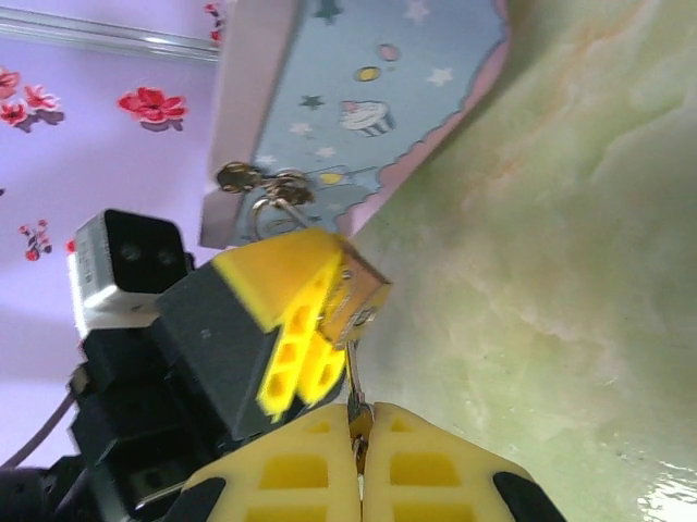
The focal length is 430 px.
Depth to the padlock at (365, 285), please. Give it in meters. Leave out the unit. 0.140
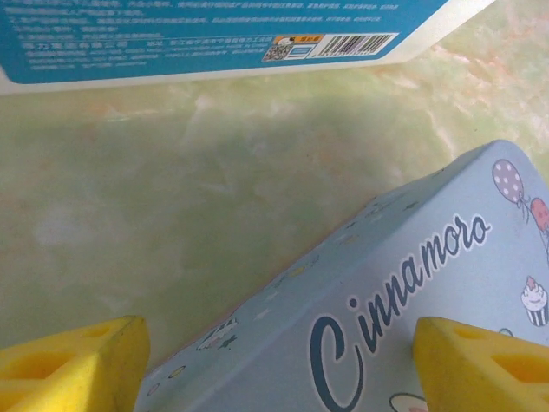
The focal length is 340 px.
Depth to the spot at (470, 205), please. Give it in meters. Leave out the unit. 0.119
